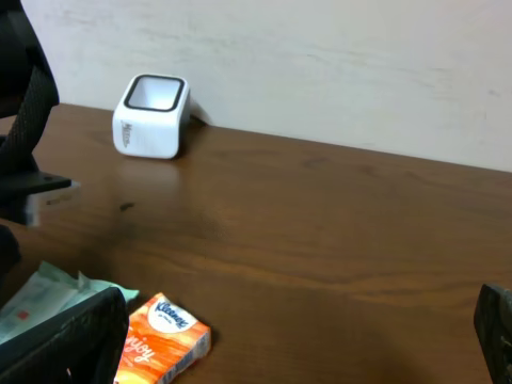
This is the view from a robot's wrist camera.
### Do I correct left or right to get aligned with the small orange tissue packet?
left

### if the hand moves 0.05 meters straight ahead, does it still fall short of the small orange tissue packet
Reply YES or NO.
YES

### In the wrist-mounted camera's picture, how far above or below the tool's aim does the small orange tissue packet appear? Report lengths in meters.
0.109 down

